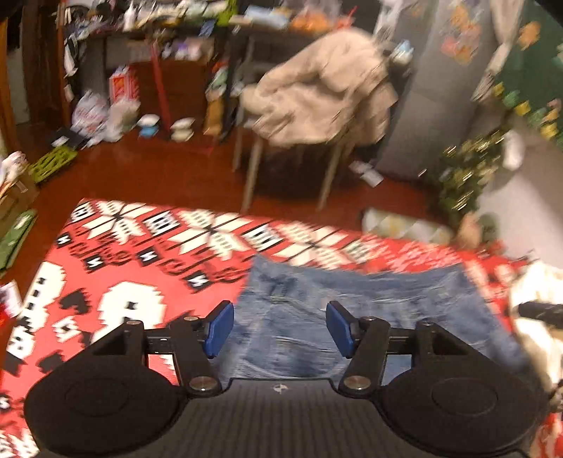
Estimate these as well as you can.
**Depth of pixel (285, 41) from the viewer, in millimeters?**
Roughly 1113 millimeters.

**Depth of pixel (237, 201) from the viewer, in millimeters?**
Roughly 1161 millimeters.

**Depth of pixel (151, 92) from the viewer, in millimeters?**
Roughly 1288 millimeters.

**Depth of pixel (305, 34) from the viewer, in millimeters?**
Roughly 1005 millimeters.

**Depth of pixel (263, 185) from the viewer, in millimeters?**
Roughly 1256 millimeters.

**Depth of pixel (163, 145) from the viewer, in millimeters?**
Roughly 1388 millimeters.

